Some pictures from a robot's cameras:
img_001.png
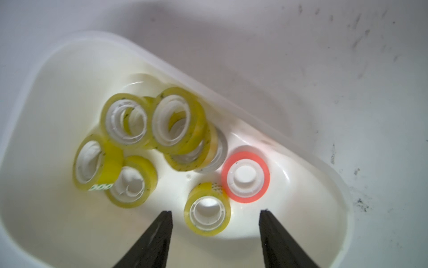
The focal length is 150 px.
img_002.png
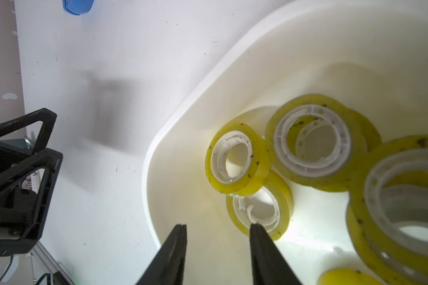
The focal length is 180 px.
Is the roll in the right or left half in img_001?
left

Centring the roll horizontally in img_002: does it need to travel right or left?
left

